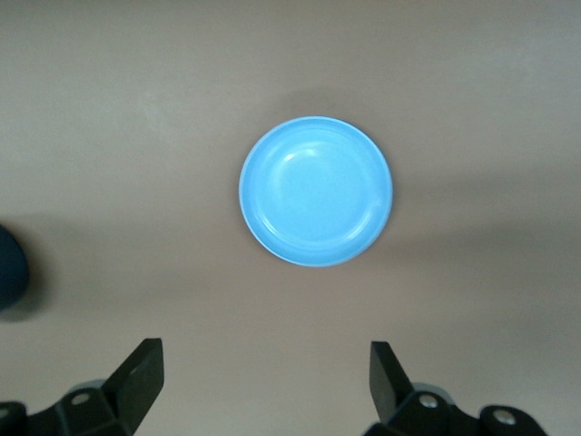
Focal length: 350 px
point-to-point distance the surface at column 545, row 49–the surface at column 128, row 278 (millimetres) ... 642
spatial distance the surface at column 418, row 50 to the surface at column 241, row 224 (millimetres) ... 324
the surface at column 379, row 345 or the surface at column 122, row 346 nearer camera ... surface at column 379, row 345
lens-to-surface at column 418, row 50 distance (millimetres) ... 430
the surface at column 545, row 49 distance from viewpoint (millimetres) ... 416
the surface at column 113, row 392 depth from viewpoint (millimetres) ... 113
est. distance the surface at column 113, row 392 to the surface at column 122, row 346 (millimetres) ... 531
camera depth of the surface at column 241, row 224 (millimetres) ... 503
